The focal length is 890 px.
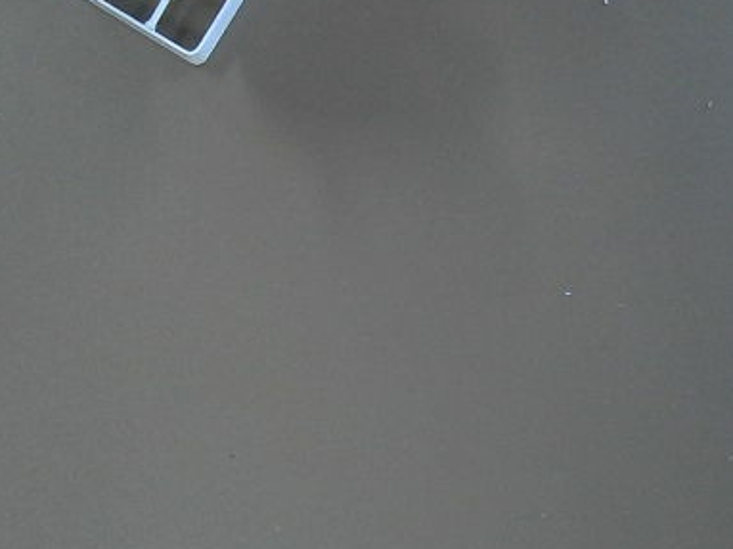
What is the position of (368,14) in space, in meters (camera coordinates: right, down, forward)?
(0.001, -0.120, 0.421)

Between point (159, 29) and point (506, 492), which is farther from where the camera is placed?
point (159, 29)

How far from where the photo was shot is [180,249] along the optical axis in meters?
0.414

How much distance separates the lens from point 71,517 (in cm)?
40.4

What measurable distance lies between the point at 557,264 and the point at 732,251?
7.8 centimetres

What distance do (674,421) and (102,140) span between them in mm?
293

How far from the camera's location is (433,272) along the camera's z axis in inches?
16.07

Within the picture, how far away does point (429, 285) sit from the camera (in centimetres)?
40.8

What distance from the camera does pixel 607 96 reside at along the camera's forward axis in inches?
16.22

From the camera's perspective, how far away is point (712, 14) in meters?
0.413

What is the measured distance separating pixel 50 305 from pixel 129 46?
127 millimetres

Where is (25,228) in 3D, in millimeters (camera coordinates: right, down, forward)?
(-160, -21, 418)

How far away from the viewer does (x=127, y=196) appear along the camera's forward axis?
41.8 cm

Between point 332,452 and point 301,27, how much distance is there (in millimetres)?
197

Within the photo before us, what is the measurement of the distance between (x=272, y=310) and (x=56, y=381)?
4.18 inches

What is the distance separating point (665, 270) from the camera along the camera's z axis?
0.403m

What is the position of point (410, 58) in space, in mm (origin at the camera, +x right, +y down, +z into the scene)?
(20, -99, 418)

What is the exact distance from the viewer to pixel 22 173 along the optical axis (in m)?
0.421
